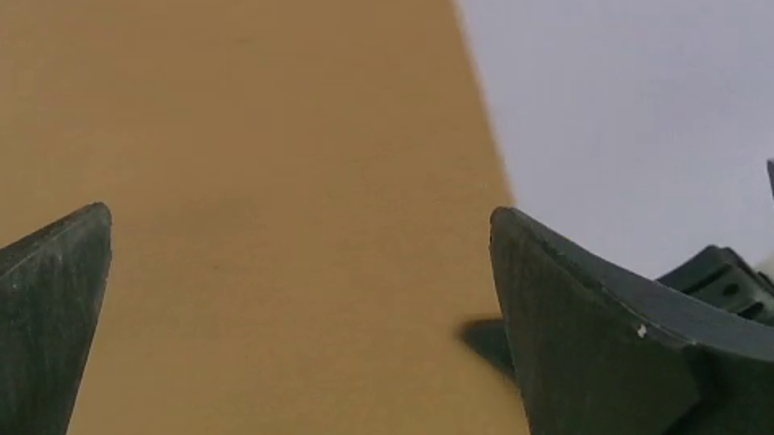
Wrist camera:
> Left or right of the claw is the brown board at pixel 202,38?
Left.
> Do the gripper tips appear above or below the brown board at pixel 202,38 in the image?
Below.
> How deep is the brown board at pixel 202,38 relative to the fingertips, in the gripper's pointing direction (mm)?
141 millimeters.
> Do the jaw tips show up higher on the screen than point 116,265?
Yes.
